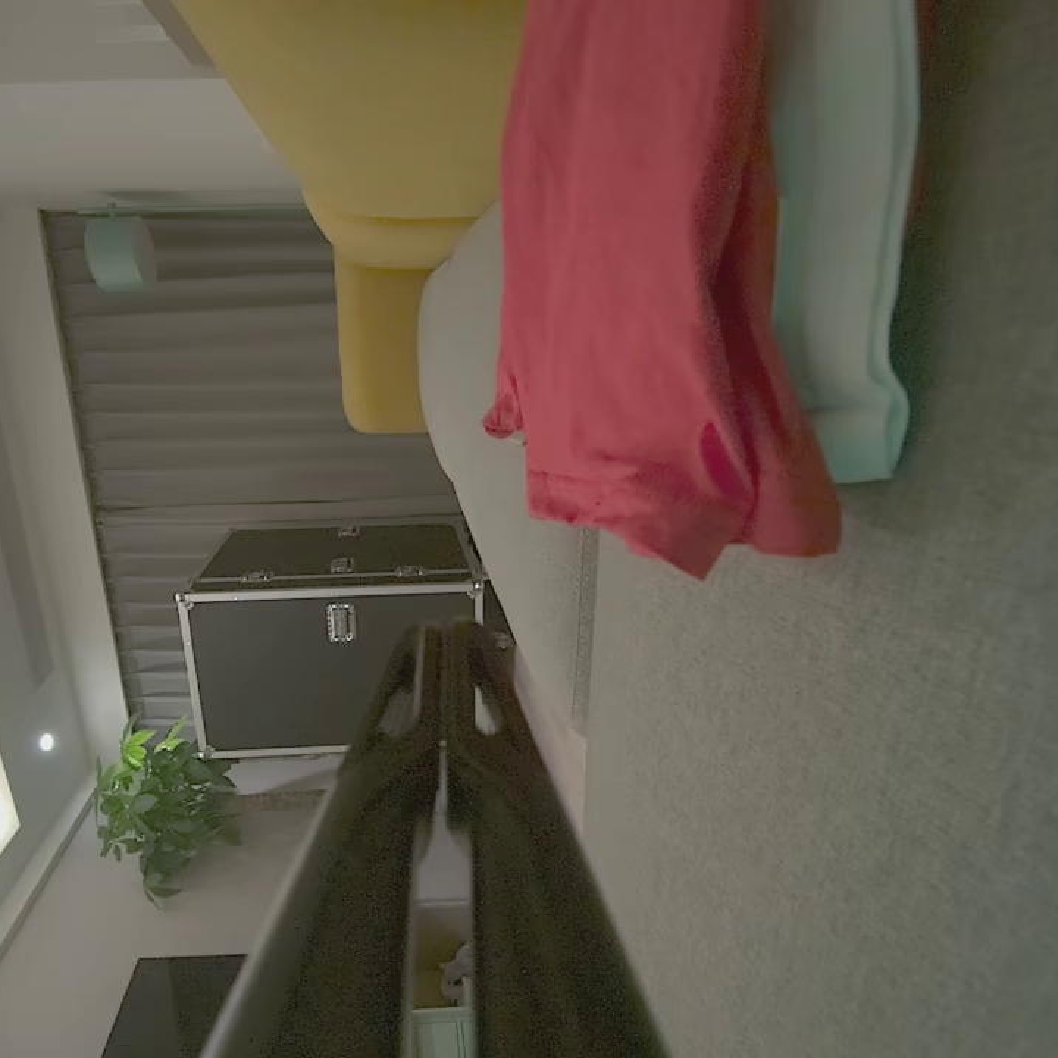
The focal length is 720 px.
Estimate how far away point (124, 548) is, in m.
3.85
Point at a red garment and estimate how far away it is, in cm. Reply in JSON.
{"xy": [644, 296], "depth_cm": 16.2}
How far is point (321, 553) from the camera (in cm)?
316.6
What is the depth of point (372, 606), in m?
2.80
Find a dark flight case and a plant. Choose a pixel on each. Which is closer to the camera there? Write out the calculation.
Dark flight case: pixel (334, 631), depth: about 282.5 cm
Plant: pixel (157, 800), depth: about 330.2 cm
Compare the depths: 282.5 < 330.2
Closer to the camera: dark flight case
